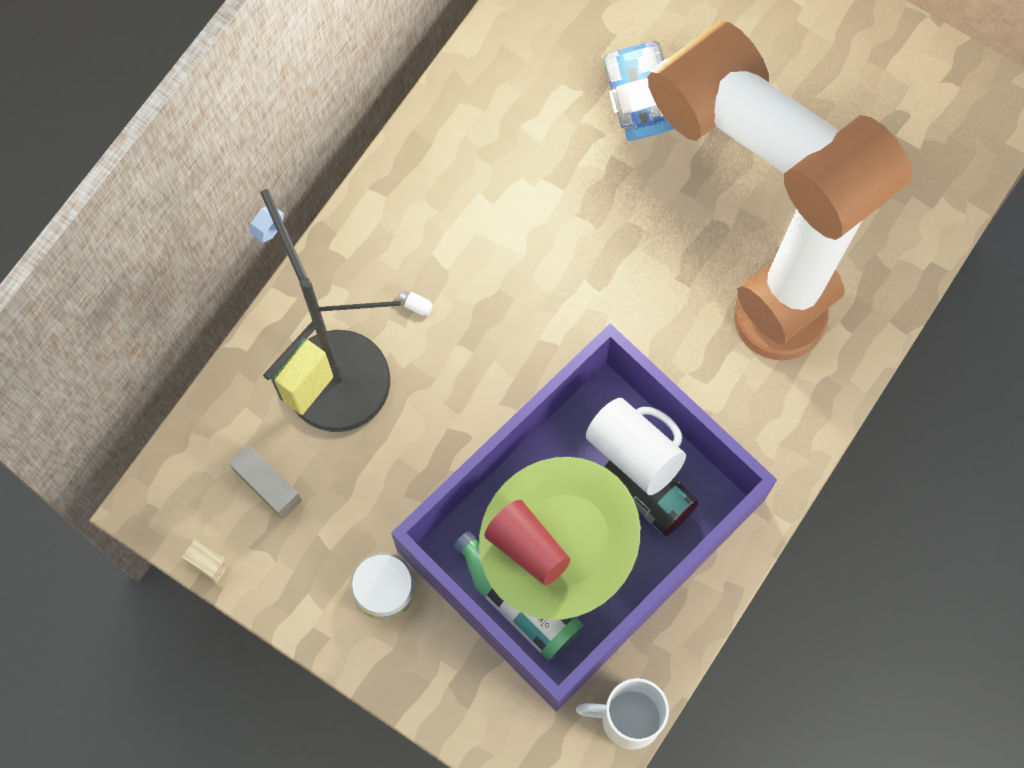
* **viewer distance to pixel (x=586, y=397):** 2.42 meters
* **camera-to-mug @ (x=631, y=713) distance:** 2.29 meters
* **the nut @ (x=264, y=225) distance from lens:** 2.15 meters
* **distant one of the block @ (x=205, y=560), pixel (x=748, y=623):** pixel (x=748, y=623)
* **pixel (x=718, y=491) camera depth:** 2.38 meters
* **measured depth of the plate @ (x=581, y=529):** 2.28 meters
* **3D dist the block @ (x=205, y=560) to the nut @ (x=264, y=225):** 0.47 meters
